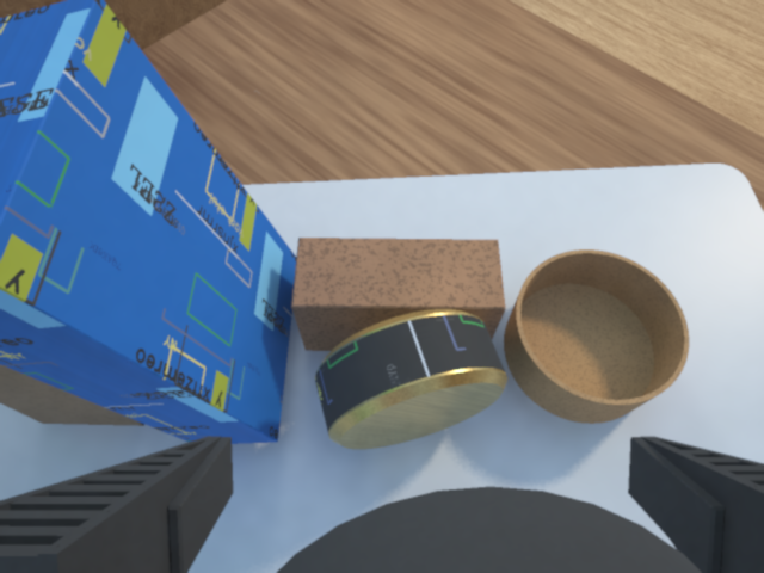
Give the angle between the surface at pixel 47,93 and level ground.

14 degrees

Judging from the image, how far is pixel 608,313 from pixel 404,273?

13.0 cm

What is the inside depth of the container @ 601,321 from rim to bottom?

3.3 cm

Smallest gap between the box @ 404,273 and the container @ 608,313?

0.9 cm

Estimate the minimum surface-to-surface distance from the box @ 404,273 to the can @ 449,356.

0.4 cm

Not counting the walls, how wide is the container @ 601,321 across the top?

8.1 cm

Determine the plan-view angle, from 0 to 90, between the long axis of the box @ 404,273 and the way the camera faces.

90 degrees

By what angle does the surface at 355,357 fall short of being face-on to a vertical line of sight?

34 degrees

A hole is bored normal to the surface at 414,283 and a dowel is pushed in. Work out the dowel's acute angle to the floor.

90 degrees

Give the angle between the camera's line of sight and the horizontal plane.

61 degrees

